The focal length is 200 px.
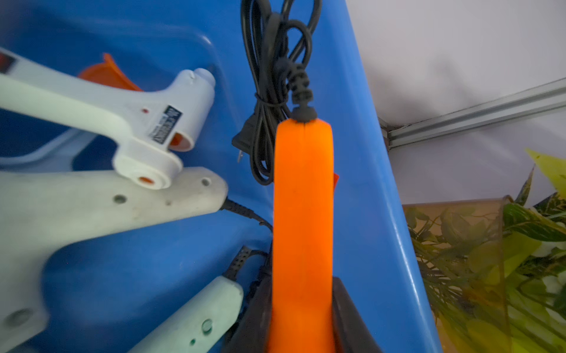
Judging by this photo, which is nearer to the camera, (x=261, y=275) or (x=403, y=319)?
(x=403, y=319)

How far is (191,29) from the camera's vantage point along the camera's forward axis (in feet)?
0.593

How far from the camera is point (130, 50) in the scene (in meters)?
0.158

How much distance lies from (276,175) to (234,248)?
146 mm

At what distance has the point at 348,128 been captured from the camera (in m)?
0.138

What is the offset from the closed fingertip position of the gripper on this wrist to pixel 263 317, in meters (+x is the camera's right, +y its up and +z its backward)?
(-0.010, 0.005, 0.027)

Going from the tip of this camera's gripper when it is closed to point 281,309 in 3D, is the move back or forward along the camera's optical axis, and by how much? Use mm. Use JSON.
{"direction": "back", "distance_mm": 28}

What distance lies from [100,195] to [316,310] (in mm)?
126

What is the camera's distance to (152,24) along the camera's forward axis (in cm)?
16.5

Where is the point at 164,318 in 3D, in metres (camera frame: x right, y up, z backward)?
(-0.097, -0.100, -0.150)

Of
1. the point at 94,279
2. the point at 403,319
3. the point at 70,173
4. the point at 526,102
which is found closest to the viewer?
the point at 70,173

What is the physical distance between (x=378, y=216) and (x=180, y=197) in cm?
14.2

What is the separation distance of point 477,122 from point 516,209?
0.222 m

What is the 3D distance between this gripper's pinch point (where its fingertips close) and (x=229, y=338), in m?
0.104

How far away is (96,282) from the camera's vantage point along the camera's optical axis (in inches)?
5.12

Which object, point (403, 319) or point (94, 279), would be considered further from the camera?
point (403, 319)

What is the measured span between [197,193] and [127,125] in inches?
2.28

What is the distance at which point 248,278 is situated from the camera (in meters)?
0.189

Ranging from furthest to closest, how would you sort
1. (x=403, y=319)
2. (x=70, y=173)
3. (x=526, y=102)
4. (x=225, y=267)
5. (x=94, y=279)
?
(x=526, y=102) → (x=225, y=267) → (x=403, y=319) → (x=94, y=279) → (x=70, y=173)

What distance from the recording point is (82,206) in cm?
10.4

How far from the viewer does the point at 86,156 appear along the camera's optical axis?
136mm

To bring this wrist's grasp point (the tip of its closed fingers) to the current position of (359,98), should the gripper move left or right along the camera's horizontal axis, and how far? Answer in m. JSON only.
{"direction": "right", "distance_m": 0.043}

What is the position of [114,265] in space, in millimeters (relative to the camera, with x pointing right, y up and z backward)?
(-122, -57, -136)

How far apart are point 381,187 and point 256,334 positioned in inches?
4.36

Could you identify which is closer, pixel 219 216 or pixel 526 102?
pixel 219 216

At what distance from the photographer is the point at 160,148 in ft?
0.397

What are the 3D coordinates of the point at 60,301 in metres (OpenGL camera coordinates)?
(-0.140, -0.070, -0.120)
